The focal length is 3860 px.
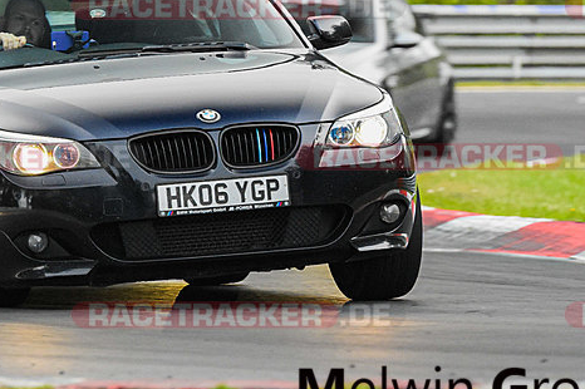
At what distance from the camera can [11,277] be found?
15906 millimetres

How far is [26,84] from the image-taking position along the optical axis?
16.7m

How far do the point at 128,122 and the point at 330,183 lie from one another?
0.90 m

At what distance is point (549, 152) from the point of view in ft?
110

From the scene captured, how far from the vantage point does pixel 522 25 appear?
5158 cm

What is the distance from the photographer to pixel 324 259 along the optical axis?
16020 millimetres

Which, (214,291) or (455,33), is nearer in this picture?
(214,291)

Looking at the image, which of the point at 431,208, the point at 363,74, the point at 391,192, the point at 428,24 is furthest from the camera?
the point at 428,24

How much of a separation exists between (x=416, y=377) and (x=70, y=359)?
67.5 inches

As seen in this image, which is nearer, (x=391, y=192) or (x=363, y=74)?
(x=391, y=192)

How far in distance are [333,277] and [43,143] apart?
2763 millimetres

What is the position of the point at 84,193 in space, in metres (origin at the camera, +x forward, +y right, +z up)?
(15.43, -0.83, 0.00)

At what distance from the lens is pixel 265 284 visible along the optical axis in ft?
61.9

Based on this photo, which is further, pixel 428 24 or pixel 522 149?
pixel 428 24

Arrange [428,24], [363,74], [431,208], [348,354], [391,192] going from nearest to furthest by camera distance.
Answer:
[348,354] < [391,192] < [431,208] < [363,74] < [428,24]

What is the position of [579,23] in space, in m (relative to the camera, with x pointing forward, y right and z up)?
(51.75, 3.84, 2.30)

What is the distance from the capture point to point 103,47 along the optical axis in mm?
17676

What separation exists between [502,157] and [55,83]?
54.6 feet

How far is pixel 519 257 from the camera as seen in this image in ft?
67.2

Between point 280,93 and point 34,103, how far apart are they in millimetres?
1024

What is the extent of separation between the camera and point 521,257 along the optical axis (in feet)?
67.2

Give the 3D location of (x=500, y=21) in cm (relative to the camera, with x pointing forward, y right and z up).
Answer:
(5142, 277, 230)

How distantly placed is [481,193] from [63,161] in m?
10.7
